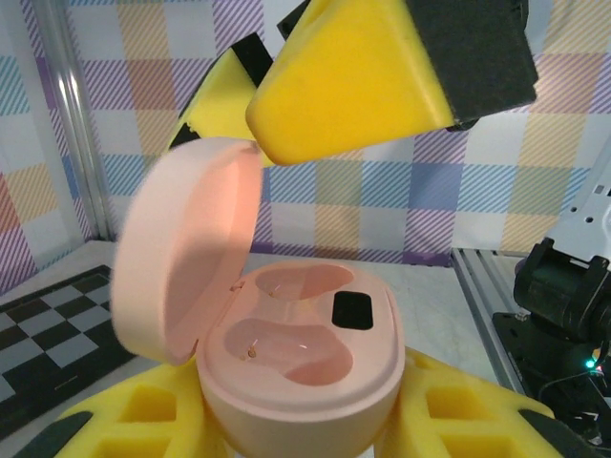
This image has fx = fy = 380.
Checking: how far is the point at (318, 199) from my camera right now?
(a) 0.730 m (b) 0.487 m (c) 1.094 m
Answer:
(a)
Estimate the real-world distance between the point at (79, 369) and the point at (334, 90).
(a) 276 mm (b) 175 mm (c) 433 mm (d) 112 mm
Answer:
(c)
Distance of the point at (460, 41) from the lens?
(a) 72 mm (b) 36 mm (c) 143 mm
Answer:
(a)
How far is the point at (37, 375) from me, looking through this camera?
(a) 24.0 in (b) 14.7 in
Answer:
(b)
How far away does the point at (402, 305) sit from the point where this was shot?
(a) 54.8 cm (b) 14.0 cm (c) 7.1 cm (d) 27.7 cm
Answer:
(a)
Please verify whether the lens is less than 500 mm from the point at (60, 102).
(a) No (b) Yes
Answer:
(a)
